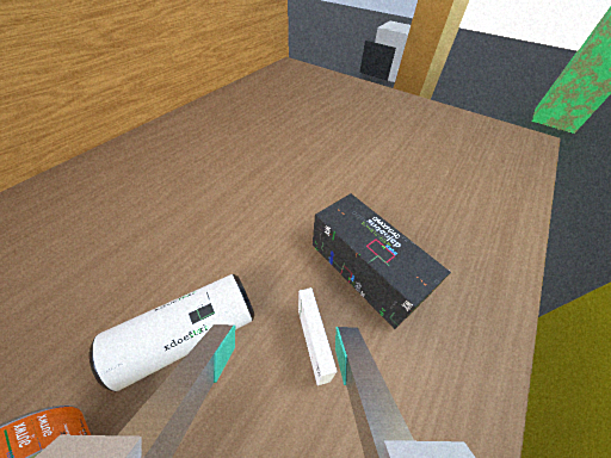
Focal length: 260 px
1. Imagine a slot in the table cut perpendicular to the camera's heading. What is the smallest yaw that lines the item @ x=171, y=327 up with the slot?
~30 degrees
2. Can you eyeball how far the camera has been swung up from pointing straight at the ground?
~39 degrees
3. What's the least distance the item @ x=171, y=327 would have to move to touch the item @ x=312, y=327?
~4.6 centimetres
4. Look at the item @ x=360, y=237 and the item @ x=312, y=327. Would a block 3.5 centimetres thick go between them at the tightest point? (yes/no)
Yes
